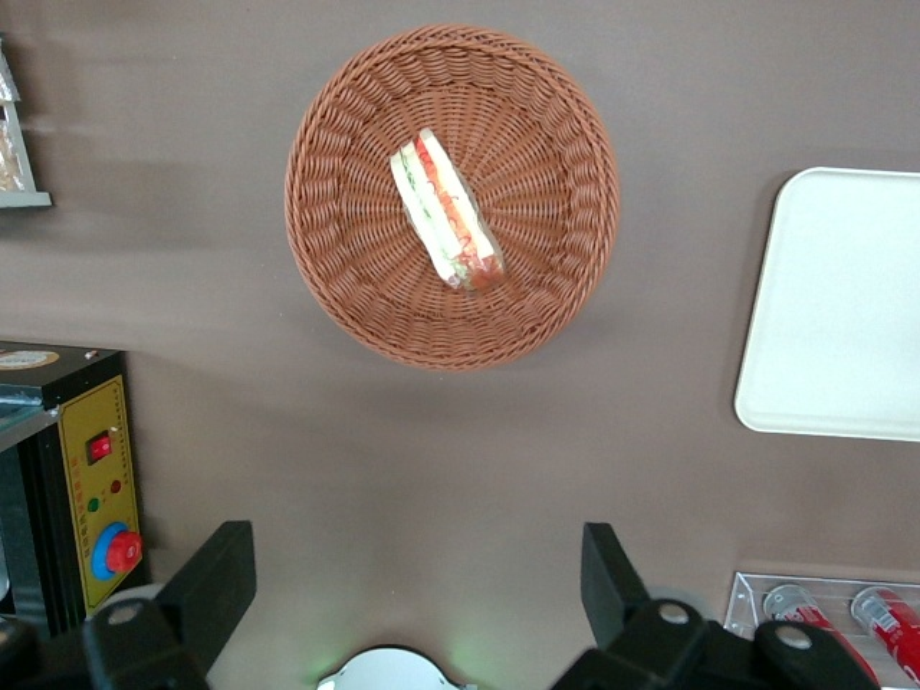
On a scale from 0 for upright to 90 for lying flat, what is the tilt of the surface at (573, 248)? roughly 30°
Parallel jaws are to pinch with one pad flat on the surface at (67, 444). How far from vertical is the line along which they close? roughly 90°
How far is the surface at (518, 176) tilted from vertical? roughly 89°
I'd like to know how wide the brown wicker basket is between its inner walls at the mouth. roughly 0.27 metres
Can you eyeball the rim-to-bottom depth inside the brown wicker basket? roughly 0.05 metres
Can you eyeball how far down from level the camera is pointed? roughly 74°
